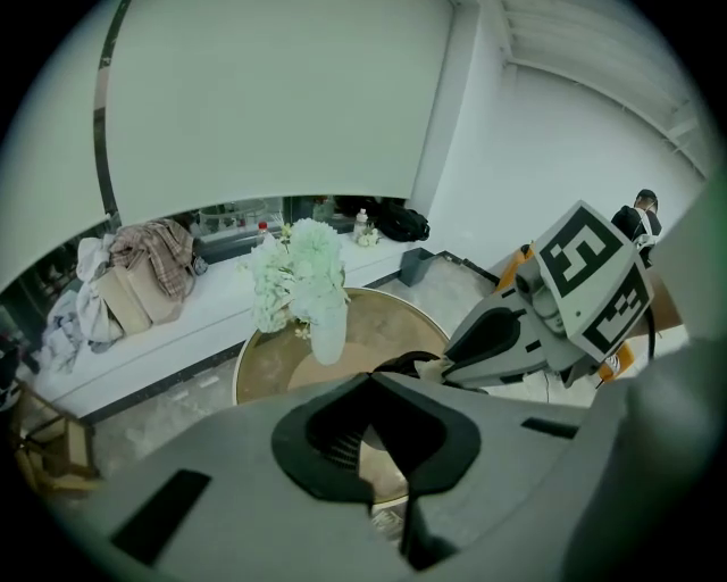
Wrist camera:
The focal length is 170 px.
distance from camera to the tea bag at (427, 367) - 175 mm
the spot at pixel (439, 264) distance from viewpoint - 1988 mm
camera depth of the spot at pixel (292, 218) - 873 mm
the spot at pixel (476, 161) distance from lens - 1419 mm
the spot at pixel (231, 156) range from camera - 442 mm
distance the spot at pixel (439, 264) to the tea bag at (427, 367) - 2037 mm
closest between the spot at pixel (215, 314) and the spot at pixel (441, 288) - The spot at pixel (215, 314)
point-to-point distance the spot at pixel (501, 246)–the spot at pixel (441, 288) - 1113 mm
